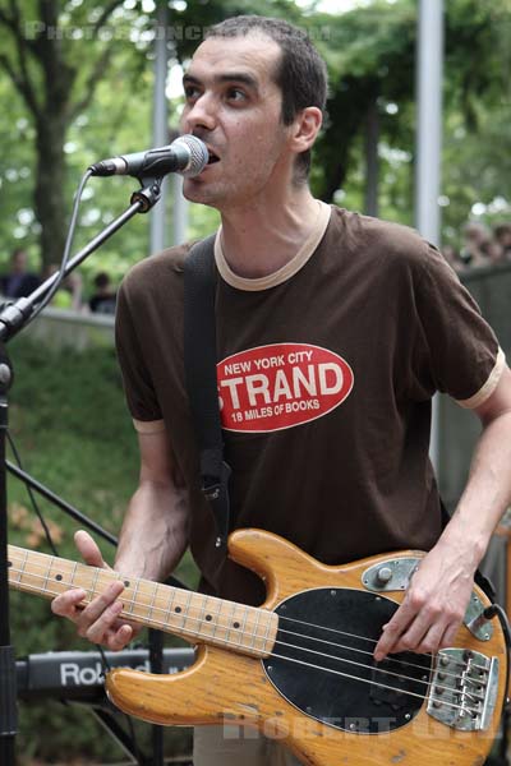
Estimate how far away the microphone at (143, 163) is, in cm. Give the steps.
Edge pixels: (87, 169), (209, 156)
True span across the line of sight ≈ 27.1 cm
Span in pixels = √((209 − 87)² + (169 − 156)²) = 123 px
Focal length ≈ 1230 px
Distance from the camera = focal length × true span / span in pixels = 1230 × 27.1 / 123 = 271.0 cm
